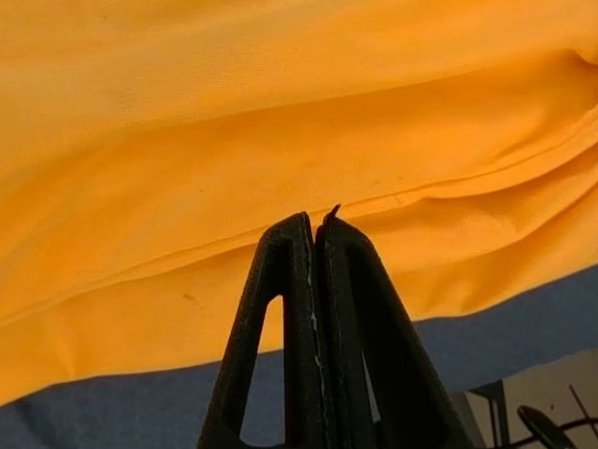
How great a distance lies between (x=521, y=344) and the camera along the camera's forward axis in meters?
0.298

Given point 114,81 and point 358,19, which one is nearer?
point 114,81

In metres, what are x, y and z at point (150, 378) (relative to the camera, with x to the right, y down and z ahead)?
(-0.046, 0.048, 0.208)

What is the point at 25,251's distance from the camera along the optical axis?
0.162 metres

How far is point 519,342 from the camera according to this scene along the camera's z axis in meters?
0.296

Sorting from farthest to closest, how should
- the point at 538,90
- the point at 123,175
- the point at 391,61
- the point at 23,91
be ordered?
1. the point at 538,90
2. the point at 391,61
3. the point at 123,175
4. the point at 23,91

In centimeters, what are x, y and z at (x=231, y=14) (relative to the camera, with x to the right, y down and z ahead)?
(-1.7, -5.2, 17.2)

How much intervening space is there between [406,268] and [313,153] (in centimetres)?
5.2

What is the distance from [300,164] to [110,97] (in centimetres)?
6.0

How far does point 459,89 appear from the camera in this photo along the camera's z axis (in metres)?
0.217

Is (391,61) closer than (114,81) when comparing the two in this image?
No

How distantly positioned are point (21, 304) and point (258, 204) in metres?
0.068

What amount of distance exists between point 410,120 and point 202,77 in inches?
2.79

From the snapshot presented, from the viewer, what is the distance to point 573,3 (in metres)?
0.224

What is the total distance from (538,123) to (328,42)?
0.084 metres

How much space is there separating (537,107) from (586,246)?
53mm

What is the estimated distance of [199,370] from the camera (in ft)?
0.713

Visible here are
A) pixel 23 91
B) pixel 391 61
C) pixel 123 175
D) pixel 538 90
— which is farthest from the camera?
pixel 538 90

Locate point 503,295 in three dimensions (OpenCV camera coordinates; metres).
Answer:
(0.071, 0.025, 0.241)

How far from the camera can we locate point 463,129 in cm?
21.7

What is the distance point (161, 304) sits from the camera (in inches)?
7.68

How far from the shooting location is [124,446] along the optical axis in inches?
8.54
